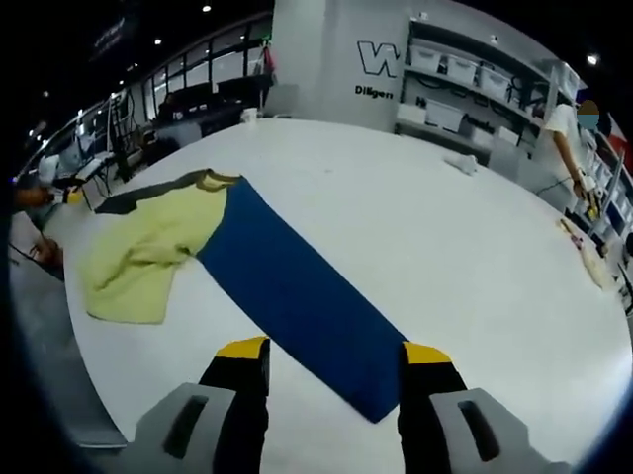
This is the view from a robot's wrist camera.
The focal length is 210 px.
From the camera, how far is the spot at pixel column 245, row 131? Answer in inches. 30.2 inches
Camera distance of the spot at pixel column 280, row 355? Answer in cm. 18.0 centimetres
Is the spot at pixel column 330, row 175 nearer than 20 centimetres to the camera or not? No
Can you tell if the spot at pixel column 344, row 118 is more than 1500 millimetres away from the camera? Yes
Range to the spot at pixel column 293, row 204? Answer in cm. 35.8 centimetres
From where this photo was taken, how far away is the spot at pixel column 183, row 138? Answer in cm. 177.8 centimetres
